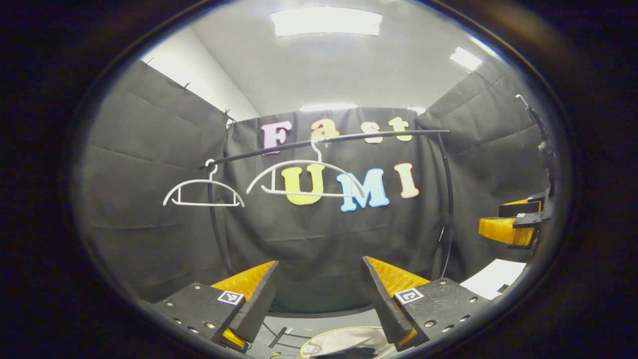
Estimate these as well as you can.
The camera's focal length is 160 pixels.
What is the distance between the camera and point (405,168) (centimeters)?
About 98.7 centimeters.
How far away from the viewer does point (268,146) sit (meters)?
Somewhere near 1.195 meters.
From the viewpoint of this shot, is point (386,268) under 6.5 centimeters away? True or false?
False.
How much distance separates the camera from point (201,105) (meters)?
That's 0.926 meters.
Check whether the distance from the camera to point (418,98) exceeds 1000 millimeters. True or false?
True.
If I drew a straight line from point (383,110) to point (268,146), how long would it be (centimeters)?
106.6 centimeters or so.
